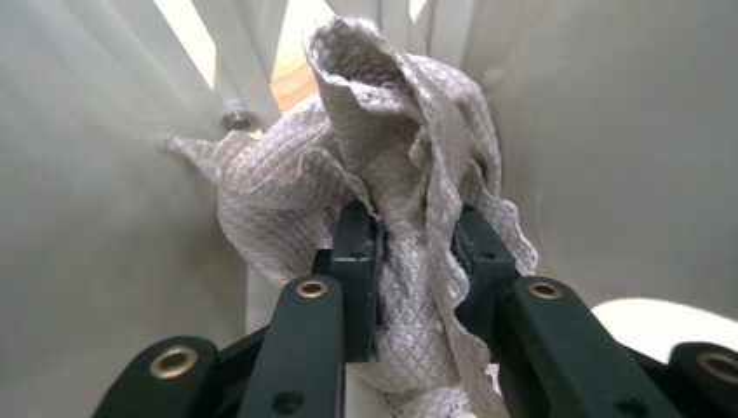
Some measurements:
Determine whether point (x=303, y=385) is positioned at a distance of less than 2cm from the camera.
no
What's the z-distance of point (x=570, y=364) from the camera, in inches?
about 2.1in
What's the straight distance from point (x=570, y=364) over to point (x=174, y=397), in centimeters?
about 5.6cm
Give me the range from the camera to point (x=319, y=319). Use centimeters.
about 6.3cm
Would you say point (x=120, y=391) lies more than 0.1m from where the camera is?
no
